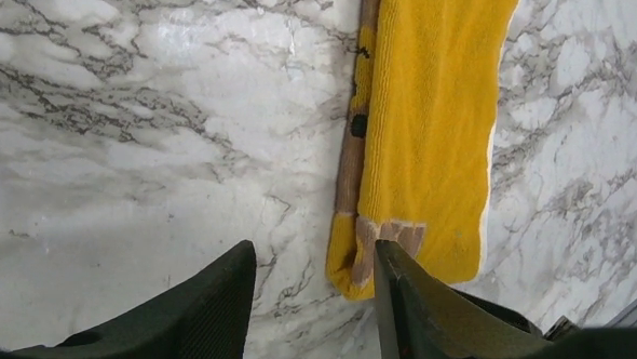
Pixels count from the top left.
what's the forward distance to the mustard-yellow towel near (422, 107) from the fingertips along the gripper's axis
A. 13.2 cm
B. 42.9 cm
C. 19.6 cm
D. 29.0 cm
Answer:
A
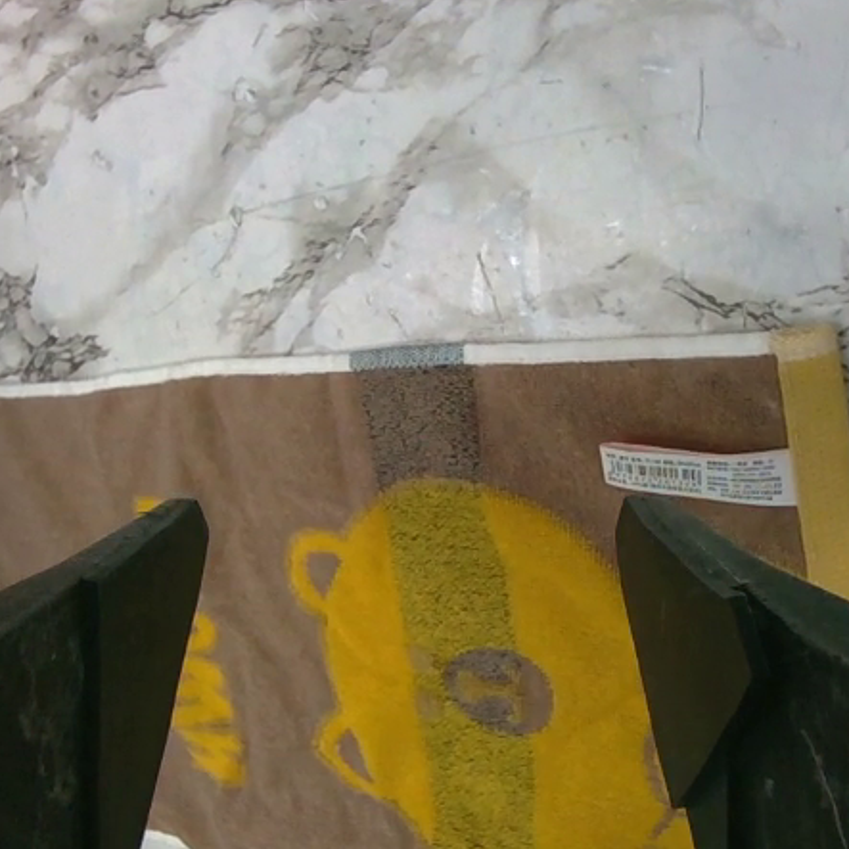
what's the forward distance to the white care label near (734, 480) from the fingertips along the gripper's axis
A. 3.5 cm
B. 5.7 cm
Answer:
B
